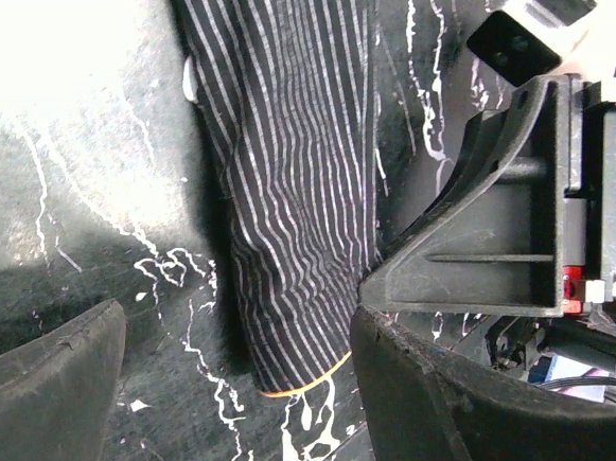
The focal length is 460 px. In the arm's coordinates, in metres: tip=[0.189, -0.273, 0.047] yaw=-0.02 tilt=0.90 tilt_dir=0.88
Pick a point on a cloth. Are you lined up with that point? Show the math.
Cloth: at (280, 50)
Going straight down, the gripper lands at: (183, 290)
Error right in the image ≈ 0.027 m
Error up in the image ≈ 0.086 m
Image right, in the arm's axes = (cos(yaw), sin(yaw)) = (cos(-0.02), sin(-0.02)) = (1.000, -0.020)
Image up, in the arm's axes = (-sin(yaw), cos(yaw)) = (0.020, 1.000)
Move = error right × image right + error up × image up = 0.027 × (1.000, -0.020) + 0.086 × (0.020, 1.000) = (0.029, 0.085) m
Target = tip + move = (0.189, -0.273) + (0.029, 0.085) = (0.218, -0.188) m
Length of the move = √(0.029² + 0.085²) = 0.090 m
Lined up (within 0.02 m)? 0.090 ≥ 0.02, so no
